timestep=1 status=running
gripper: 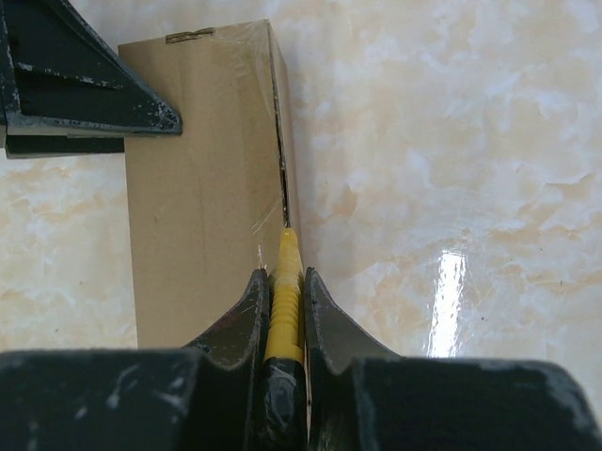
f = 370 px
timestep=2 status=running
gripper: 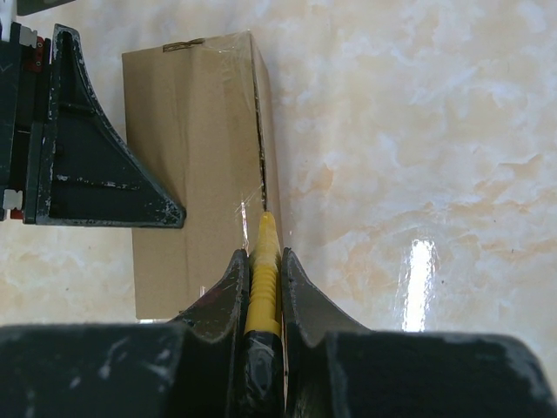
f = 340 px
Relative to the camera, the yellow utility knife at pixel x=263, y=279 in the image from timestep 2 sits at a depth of 5 inches.
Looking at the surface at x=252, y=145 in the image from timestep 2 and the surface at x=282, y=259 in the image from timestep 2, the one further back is the surface at x=252, y=145 in the image from timestep 2.
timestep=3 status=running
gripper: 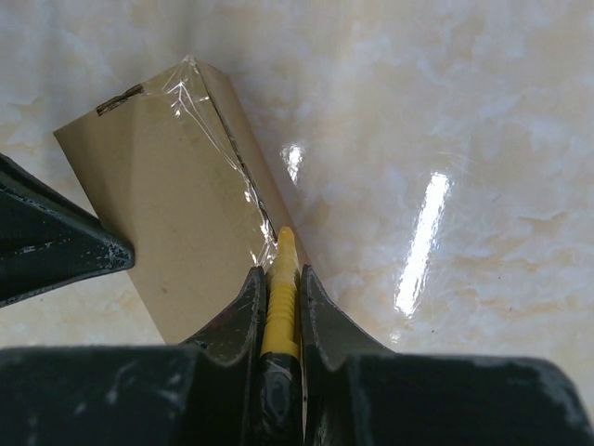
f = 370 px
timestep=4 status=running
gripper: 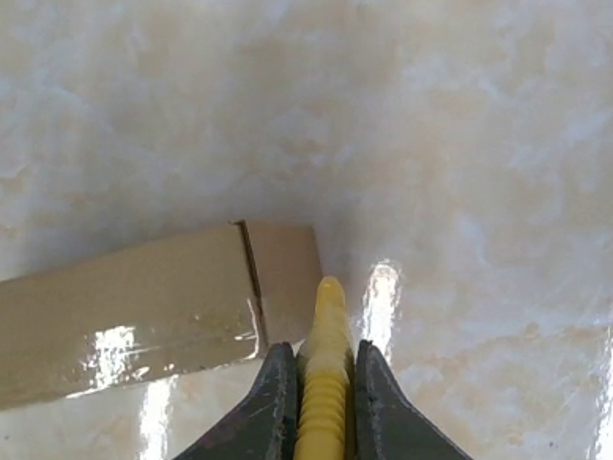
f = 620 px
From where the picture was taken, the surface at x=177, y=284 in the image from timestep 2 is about 9 inches away.
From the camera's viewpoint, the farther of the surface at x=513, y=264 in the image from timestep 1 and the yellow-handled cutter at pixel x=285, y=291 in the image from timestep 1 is the surface at x=513, y=264 in the image from timestep 1.
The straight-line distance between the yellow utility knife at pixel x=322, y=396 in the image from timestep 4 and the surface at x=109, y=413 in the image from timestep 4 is 10 inches.
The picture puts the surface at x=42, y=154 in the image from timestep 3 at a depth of 10 inches.
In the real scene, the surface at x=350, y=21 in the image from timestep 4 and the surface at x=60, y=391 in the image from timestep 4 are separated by 8 inches, point to point.
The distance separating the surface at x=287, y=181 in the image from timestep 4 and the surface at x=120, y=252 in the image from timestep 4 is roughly 4 inches.
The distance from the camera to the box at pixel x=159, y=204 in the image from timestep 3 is 8 inches.
